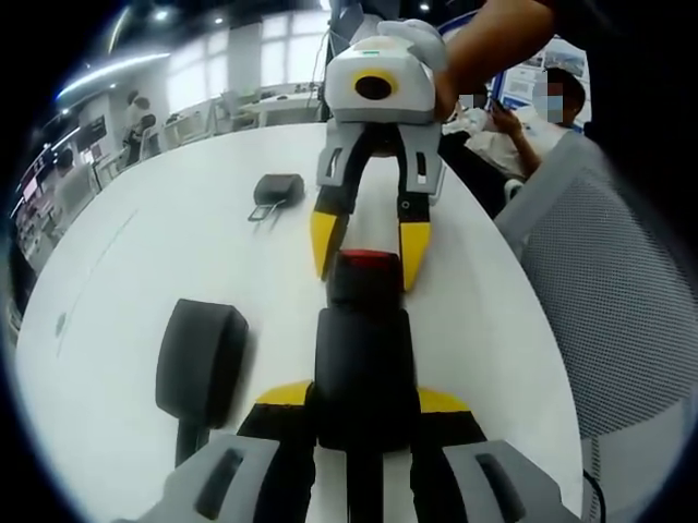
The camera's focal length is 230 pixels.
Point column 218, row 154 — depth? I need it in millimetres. ~405 mm
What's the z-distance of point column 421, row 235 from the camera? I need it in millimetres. ~156 mm
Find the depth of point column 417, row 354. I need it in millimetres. ~141 mm
